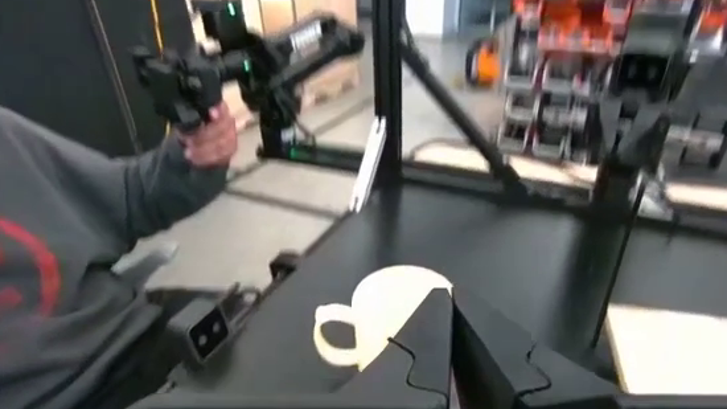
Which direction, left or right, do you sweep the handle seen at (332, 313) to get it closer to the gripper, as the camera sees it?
right
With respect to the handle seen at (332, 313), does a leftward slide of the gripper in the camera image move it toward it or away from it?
toward it
